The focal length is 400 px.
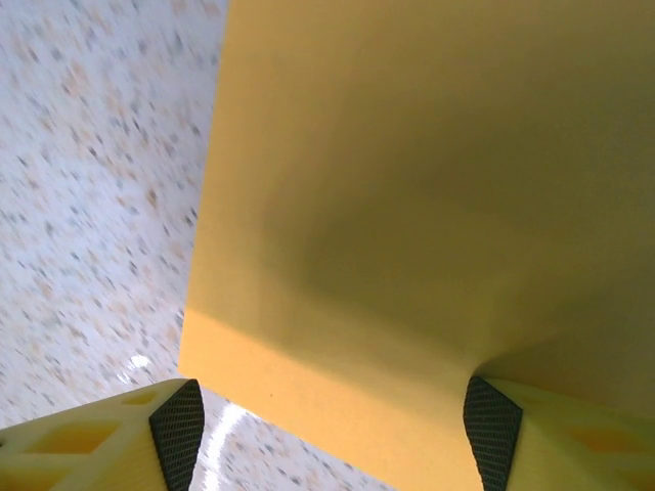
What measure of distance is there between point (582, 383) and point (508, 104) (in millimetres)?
59

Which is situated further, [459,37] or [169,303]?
[169,303]

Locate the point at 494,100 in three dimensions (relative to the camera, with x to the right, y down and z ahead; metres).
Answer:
(0.031, -0.028, 0.075)

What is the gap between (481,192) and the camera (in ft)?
0.26

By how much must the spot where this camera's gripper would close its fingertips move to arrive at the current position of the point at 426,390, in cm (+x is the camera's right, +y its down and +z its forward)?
(2.2, 0.0, 0.4)

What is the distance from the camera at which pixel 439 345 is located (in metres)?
0.09

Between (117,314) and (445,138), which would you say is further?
(117,314)

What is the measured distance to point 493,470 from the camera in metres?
0.08

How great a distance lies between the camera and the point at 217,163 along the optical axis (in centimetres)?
10.0

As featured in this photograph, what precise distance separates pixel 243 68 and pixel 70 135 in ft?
0.20

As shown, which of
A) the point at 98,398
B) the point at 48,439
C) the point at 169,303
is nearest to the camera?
the point at 48,439

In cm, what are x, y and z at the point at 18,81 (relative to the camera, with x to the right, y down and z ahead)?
(-9.1, -4.9, 11.6)

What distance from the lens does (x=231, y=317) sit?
112 mm

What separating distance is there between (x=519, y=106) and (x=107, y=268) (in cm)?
12.1

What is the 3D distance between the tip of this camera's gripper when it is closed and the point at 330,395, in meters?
0.02

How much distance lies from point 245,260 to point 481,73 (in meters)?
0.07

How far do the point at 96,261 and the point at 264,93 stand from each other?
0.08 meters

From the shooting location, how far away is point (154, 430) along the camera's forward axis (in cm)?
7.0

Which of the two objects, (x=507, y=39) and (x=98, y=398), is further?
(x=98, y=398)

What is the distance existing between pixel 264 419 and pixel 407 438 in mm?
43

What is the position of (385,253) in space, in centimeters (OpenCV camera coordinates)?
(1.3, 0.1, 9.1)

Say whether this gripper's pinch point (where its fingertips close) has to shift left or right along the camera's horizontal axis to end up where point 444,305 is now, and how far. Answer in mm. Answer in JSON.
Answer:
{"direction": "right", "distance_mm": 24}

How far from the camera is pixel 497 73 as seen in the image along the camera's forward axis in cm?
7.3

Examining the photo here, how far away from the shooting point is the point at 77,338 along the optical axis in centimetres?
14.1

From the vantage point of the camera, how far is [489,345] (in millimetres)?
88

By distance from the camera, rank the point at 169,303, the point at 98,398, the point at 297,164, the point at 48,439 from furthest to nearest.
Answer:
the point at 98,398 → the point at 169,303 → the point at 297,164 → the point at 48,439

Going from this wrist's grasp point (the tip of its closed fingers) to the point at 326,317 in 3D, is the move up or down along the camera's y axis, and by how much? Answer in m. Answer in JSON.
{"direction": "up", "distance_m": 0.017}
